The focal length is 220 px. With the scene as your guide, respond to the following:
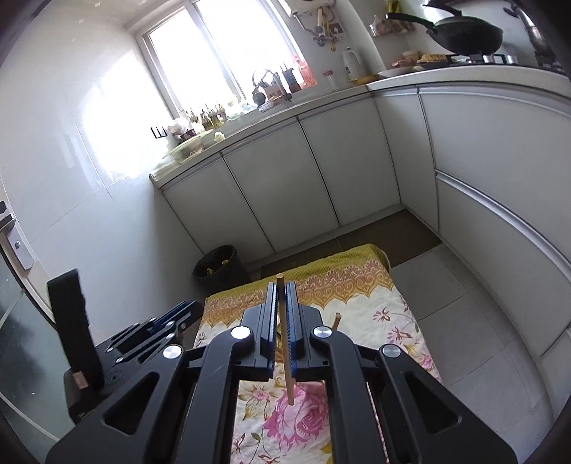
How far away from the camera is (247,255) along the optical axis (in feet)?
4.225

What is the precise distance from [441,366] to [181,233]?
4.357 feet

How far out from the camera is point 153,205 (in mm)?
969

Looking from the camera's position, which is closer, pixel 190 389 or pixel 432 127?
pixel 190 389

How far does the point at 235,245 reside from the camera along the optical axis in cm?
124.7

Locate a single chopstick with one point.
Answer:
(287, 361)

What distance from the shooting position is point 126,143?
84.7 centimetres

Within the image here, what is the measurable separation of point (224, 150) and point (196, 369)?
1051 mm

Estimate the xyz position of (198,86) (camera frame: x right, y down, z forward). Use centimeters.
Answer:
(-63.8, -115.2, 132.6)

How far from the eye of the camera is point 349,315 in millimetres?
494

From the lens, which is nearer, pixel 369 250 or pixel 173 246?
pixel 369 250

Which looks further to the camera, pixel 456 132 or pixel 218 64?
pixel 218 64

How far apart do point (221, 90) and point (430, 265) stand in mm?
1750

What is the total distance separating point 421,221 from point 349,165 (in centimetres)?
51.4

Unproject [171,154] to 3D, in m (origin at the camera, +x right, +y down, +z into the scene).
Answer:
(-0.662, -0.492, 1.136)

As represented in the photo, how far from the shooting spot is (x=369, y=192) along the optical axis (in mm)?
1118

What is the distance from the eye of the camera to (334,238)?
4.212ft

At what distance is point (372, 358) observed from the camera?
0.069m
